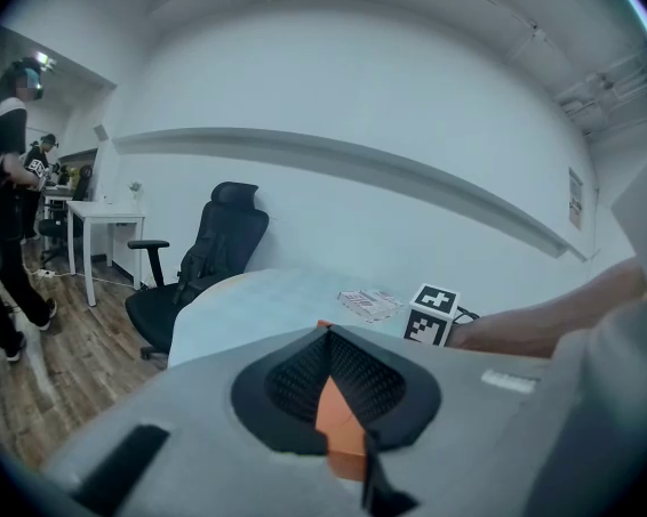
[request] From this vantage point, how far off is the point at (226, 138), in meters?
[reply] 0.967 m
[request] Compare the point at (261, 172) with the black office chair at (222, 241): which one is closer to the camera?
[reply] the black office chair at (222, 241)
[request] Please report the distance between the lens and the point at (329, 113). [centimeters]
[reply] 76.7 cm
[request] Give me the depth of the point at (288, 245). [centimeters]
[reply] 106.4 cm
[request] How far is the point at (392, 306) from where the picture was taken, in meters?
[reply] 0.649 m
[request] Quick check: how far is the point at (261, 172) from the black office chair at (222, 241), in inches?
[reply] 20.0 in
